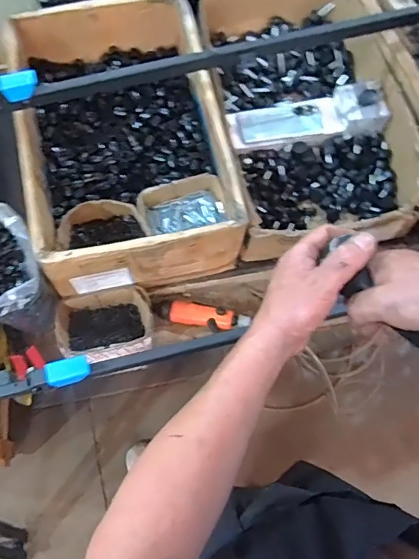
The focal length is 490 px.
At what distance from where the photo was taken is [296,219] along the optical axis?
0.980 meters

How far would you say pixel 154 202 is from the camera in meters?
0.933

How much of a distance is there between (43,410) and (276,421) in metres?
0.720

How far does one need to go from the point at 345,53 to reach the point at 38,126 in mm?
663

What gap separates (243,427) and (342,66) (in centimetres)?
90.0

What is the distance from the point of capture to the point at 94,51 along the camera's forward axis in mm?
1054

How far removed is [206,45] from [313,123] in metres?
0.258

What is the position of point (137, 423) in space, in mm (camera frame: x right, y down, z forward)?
(-223, 445, 1468)

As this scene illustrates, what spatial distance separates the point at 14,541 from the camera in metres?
1.234

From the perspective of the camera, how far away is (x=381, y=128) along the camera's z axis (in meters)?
0.974

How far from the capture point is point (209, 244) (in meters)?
0.824

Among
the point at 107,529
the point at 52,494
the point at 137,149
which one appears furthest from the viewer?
the point at 52,494

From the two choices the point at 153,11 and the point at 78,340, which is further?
the point at 153,11

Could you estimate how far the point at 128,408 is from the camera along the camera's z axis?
4.806 feet

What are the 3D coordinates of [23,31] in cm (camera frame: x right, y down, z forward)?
(-37.2, -49.1, 97.5)

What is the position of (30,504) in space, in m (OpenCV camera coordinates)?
(-0.533, 0.668, 1.373)

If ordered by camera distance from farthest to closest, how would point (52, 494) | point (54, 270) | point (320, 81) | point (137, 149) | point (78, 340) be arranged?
point (52, 494), point (320, 81), point (137, 149), point (78, 340), point (54, 270)

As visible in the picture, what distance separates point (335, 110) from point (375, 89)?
0.076m

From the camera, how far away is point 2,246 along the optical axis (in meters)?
0.817

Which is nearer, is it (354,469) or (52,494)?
(52,494)

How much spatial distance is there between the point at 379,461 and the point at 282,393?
384 mm

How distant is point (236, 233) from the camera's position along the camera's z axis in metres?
0.812

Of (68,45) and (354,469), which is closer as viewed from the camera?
(68,45)
